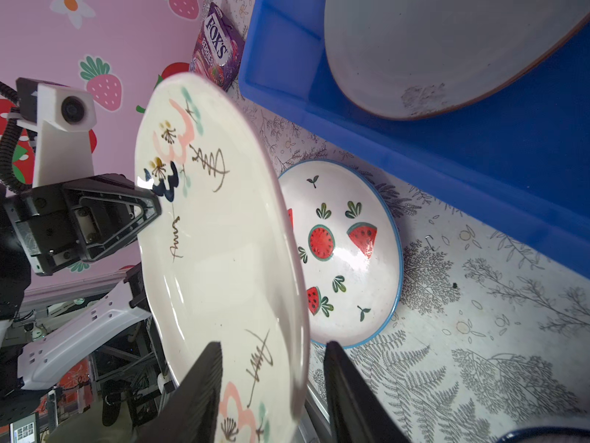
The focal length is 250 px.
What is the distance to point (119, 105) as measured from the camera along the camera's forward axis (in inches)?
19.87

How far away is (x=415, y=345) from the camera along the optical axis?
0.827 feet

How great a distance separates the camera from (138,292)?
38.4 centimetres

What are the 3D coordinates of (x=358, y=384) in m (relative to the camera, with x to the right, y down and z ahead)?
(0.018, 0.043, 0.074)

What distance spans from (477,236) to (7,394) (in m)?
0.604

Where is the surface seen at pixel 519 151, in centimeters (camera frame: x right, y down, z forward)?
(15.4, -4.5, 18.7)

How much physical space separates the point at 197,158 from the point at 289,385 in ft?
0.376

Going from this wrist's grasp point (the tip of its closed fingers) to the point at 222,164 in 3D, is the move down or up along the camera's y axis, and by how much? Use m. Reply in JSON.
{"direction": "up", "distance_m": 0.075}

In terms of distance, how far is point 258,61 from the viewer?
24.3 centimetres

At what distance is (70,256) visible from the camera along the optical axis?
199 mm

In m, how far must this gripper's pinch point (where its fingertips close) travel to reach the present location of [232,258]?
0.054

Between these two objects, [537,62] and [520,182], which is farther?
[520,182]

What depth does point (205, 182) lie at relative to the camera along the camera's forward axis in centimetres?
13.7

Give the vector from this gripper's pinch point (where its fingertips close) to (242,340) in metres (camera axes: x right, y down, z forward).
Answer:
(-0.019, 0.011, 0.037)

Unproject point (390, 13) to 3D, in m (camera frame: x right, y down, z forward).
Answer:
(0.081, -0.167, 0.218)

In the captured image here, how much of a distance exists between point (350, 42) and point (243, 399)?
274 millimetres

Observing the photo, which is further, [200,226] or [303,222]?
[303,222]

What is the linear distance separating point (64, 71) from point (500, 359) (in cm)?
72.6

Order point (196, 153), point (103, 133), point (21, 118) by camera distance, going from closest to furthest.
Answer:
point (196, 153), point (21, 118), point (103, 133)

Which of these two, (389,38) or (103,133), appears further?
(103,133)

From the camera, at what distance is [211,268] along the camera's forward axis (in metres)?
0.155

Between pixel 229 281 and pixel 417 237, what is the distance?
0.602 ft

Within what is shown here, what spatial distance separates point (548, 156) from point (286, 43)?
0.757ft

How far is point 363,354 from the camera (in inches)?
11.53

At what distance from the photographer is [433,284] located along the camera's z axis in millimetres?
237

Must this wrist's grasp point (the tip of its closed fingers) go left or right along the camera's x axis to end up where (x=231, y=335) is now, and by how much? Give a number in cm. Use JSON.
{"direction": "left", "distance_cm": 2.7}

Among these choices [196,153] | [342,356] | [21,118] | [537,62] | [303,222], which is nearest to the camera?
[342,356]
